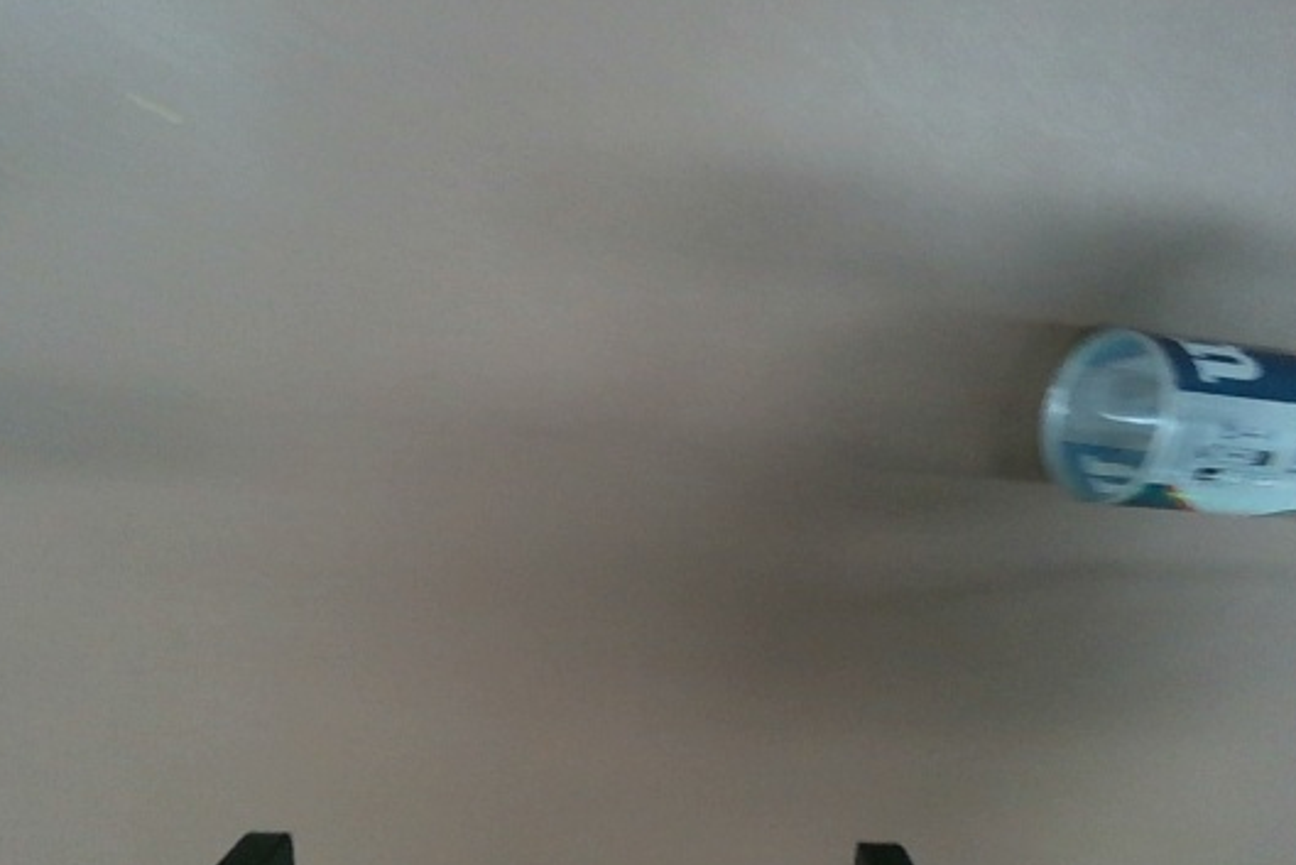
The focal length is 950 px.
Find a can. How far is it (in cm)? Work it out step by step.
Position in the image: (1179, 425)
Opposite edges: (1222, 514), (1237, 345)
Apparent span = sqrt((1237 - 1222)**2 + (514 - 345)**2) = 170 px
Physical span ~ 6.8 cm
Depth = focal length * physical span / apparent span = 950 * 6.8 / 170 = 38.0 cm
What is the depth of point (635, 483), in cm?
42.5
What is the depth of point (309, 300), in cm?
37.1
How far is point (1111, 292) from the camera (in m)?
0.423
